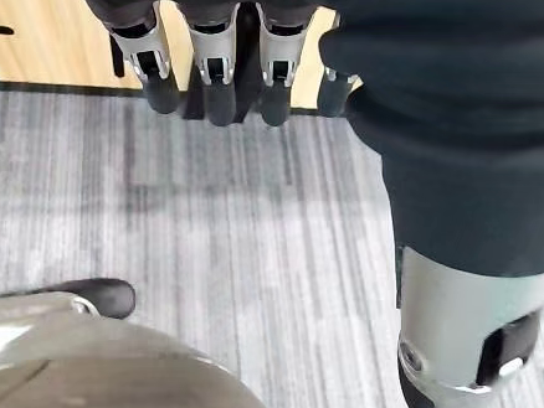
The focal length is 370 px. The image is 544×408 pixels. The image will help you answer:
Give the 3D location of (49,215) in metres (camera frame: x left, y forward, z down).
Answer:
(0.333, 0.549, 0.017)

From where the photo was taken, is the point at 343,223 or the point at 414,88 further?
the point at 343,223

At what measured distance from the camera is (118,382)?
0.132 metres

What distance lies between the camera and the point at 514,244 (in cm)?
7.3

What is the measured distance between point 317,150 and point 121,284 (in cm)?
41.5

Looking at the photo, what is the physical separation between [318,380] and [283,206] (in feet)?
0.928

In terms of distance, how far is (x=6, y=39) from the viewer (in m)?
0.451

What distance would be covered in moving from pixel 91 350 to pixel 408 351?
0.130m

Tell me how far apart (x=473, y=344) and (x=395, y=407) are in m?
0.599

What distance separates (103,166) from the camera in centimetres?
59.4

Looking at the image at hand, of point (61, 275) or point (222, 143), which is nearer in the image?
point (61, 275)

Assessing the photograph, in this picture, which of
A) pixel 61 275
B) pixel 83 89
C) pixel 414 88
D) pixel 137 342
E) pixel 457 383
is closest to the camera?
pixel 414 88

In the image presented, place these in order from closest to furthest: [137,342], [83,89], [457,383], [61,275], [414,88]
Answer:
[414,88], [457,383], [137,342], [61,275], [83,89]

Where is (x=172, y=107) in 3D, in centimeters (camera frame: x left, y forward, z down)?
(4.4, 16.4, -4.2)

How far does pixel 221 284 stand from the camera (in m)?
0.581

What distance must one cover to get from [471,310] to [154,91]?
0.445 feet

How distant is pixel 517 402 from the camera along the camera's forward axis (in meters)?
0.654

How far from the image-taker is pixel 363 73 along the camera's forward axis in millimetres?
69

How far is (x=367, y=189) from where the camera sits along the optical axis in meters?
0.715

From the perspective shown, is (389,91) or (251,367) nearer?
(389,91)

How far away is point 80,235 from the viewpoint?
551 millimetres

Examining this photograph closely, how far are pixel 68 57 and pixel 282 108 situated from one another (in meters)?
0.444

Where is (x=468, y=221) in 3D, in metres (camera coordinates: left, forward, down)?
(-0.037, 0.073, 0.003)
